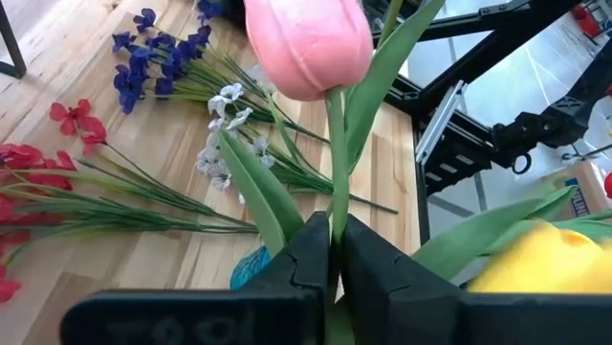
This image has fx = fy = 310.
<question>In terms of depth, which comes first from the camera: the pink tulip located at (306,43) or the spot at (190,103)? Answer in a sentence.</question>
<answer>In this photo, of the pink tulip located at (306,43) and the spot at (190,103), the one closer to the camera is the pink tulip located at (306,43).</answer>
